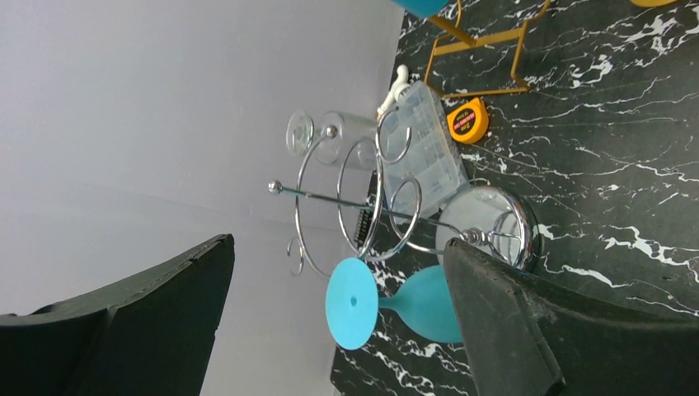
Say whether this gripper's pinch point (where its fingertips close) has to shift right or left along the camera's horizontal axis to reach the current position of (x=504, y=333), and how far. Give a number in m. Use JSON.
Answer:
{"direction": "right", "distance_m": 0.045}

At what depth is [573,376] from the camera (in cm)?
6.6

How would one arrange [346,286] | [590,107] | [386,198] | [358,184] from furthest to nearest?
[358,184]
[386,198]
[590,107]
[346,286]

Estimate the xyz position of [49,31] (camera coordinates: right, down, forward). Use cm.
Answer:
(-37.3, -21.5, 44.7)

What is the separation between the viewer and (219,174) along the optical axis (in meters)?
0.573

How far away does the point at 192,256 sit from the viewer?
115 millimetres

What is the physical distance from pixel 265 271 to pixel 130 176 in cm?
26.2

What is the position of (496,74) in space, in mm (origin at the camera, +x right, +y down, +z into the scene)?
(219, -180, 504)

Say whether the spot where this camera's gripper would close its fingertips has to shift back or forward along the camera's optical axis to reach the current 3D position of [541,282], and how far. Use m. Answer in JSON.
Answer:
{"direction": "back", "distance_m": 0.054}

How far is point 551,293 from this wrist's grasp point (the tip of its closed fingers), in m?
0.083

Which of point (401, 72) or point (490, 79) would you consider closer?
point (490, 79)

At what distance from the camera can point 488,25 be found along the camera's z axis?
52.9cm

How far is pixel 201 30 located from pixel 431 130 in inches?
14.93

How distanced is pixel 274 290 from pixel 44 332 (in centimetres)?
61.2

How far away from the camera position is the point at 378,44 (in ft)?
2.282

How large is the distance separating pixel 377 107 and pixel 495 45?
0.827 feet

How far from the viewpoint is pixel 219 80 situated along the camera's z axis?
55.7cm

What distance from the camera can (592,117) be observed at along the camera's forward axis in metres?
0.390

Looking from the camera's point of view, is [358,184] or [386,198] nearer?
[386,198]

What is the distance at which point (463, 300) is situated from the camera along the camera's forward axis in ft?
0.410

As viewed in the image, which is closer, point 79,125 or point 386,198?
point 79,125

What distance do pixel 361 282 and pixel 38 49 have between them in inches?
19.64

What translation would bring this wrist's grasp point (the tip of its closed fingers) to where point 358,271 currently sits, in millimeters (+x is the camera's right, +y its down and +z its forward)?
(15, 41, 153)

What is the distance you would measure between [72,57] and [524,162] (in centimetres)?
60.3

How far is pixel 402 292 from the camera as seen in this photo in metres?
0.340

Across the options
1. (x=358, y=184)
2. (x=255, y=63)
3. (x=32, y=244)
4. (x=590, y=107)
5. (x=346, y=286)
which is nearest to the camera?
(x=346, y=286)

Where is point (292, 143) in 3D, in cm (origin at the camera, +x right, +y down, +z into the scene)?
(-5.9, -6.7, 41.8)
